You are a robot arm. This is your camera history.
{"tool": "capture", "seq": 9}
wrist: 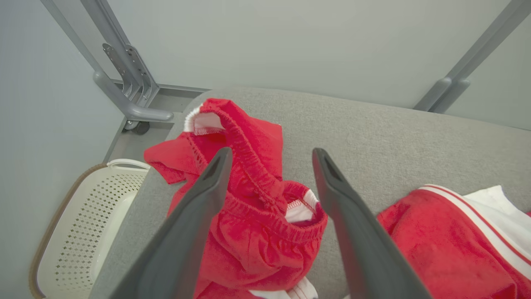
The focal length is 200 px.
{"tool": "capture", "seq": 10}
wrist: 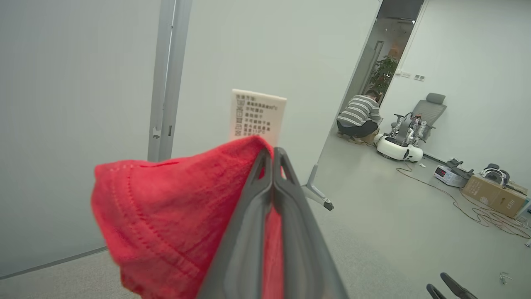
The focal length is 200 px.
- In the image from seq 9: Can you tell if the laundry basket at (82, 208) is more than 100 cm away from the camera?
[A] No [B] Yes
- [A]
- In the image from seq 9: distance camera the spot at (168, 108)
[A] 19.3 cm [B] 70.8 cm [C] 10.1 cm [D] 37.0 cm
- [B]
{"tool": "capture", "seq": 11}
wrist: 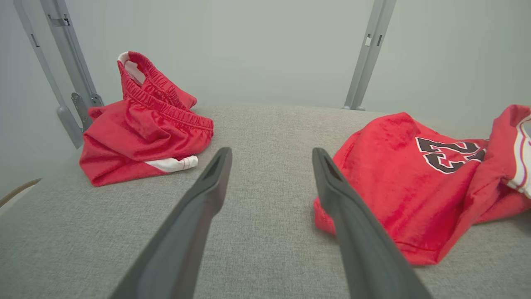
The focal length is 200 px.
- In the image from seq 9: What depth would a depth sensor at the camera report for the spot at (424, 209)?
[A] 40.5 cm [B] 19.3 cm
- [B]
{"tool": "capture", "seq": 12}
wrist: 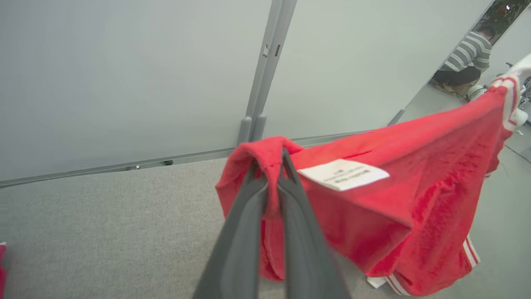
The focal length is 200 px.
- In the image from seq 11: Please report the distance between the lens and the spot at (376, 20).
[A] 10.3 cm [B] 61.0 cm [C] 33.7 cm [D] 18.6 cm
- [B]
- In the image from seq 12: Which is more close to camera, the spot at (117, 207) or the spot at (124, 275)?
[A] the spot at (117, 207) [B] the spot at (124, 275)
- [B]
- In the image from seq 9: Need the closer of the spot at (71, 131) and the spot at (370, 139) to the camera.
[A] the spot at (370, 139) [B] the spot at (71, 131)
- [A]
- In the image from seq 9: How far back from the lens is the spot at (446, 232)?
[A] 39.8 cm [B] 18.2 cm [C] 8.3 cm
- [B]
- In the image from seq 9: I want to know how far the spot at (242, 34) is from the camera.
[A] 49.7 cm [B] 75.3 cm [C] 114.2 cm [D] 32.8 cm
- [A]
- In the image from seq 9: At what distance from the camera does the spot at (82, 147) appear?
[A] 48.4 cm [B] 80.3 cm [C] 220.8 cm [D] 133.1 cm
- [A]
